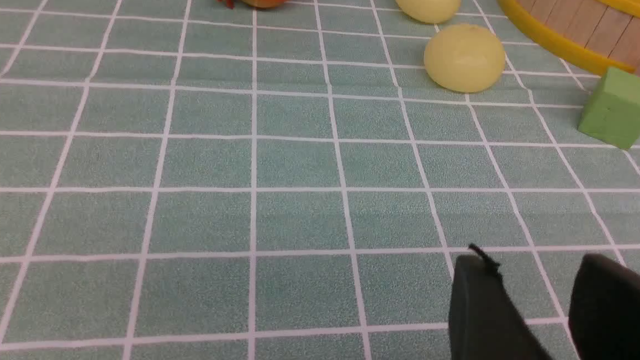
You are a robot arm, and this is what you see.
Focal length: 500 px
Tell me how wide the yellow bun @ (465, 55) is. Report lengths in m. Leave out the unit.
0.054
